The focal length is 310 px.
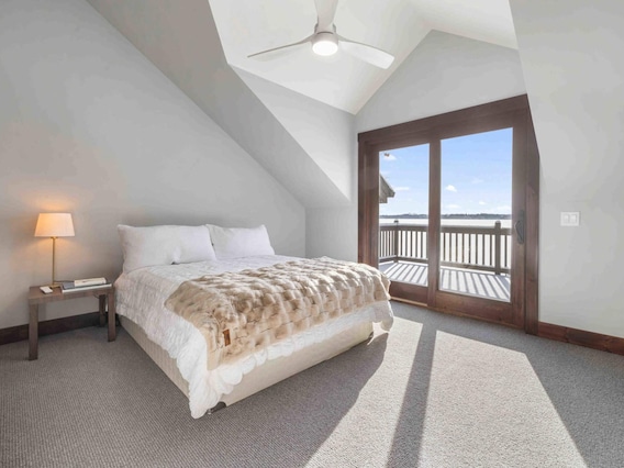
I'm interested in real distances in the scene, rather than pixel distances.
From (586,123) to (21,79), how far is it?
4.53 m

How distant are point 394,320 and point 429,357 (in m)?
0.87

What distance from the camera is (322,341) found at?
7.17ft

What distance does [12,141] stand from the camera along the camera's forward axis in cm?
274

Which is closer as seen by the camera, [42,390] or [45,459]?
[45,459]

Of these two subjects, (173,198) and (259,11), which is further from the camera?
(173,198)

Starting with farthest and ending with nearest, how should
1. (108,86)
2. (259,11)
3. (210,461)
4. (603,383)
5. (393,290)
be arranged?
(393,290)
(108,86)
(259,11)
(603,383)
(210,461)

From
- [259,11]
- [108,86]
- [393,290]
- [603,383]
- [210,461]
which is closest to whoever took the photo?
[210,461]

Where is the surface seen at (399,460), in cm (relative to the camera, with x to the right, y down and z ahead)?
(39, 101, 136)

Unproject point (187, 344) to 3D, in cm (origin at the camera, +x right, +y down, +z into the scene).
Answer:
(-68, 60, 170)

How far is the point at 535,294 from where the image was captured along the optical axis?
9.28ft

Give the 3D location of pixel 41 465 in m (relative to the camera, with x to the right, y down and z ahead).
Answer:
(-1.16, 1.00, 1.36)

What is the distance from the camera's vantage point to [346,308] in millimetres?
2321

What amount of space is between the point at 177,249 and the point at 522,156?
346 cm

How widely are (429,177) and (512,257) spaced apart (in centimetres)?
125

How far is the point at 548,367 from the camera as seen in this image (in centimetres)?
219

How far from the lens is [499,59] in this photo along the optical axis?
2.94m

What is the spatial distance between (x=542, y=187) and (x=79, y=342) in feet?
14.3

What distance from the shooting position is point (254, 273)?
2.42 m

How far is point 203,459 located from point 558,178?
315cm

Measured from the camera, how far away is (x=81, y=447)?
4.82 ft

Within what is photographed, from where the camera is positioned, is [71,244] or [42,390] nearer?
[42,390]

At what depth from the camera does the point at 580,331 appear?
2.58 m
